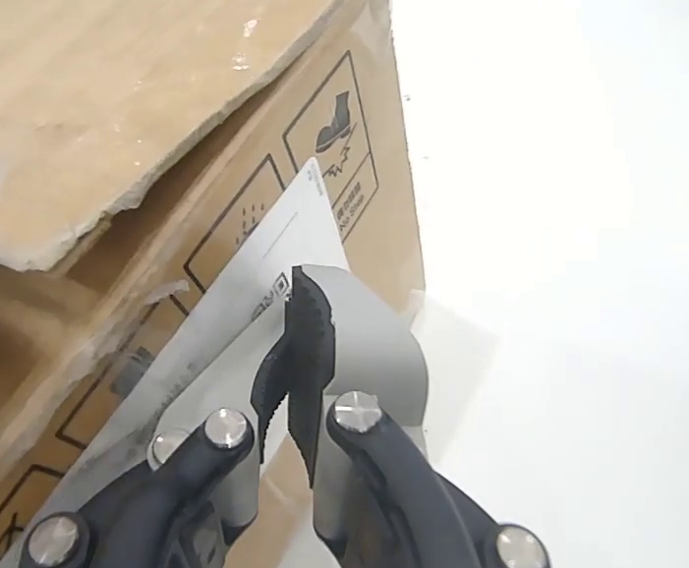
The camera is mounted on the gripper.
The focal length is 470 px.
- Quick one: depth of the white label @ 307,206 (m)? A rough figure will do.
- Roughly 0.13 m.
- hey which is further back, the spot at 354,564 or the spot at 508,132
- The farther one is the spot at 508,132.
- How far are the spot at 656,362 and the white label @ 307,206 from each other (m)? A rough figure will do.
- Approximately 0.18 m.
- Estimate the camera's range to the spot at 656,362. [m] A rough figure will do.
- The spot at 656,362 sits about 0.21 m away.
- delta depth the spot at 674,153 vs the spot at 530,400 (m)? A rough figure will do.
- 0.05 m behind.
- Estimate the distance between the camera and the spot at 568,291. [m] A rough figure will do.
- I'd say 0.24 m.
- How much distance separates the camera from the spot at 655,256 (m)? A rough figure will do.
- I'd say 0.24 m.
- The spot at 508,132 from the spot at 354,564, distance (m)? A rough figure will do.
- Close to 0.28 m.
